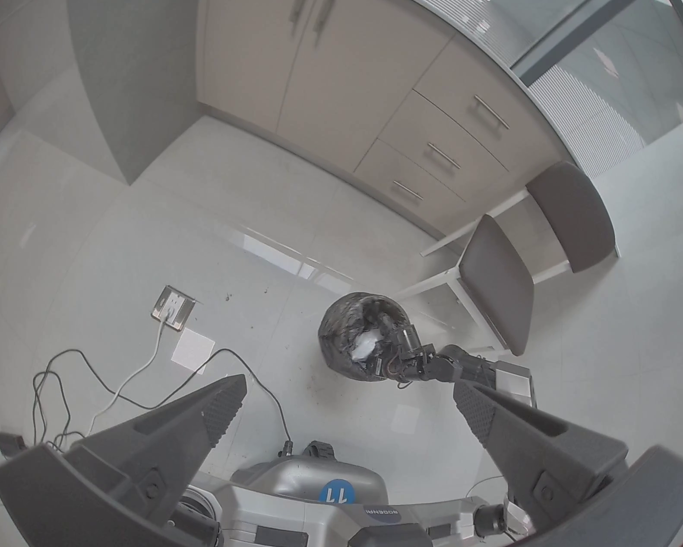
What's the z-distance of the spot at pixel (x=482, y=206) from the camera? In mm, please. Around 824 mm
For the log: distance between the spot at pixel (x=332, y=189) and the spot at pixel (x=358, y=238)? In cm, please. Around 26.4 cm
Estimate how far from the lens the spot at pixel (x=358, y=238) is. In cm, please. Around 98.3 cm
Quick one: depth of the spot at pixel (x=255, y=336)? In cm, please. Around 70.0 cm
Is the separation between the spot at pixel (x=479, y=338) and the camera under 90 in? Yep
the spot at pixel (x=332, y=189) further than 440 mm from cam Yep
